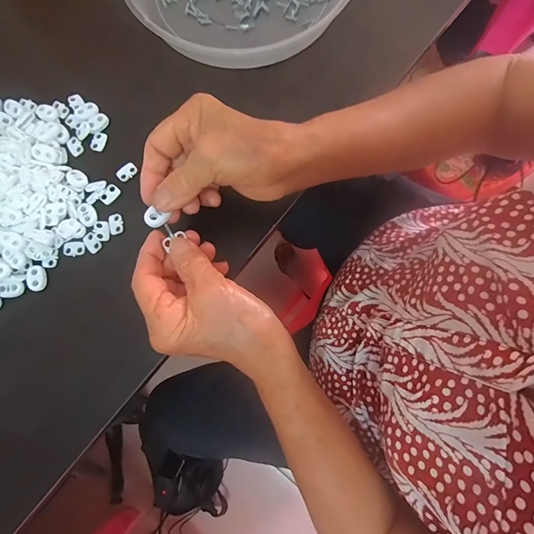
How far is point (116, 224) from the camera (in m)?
0.306
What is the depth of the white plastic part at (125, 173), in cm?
31.9
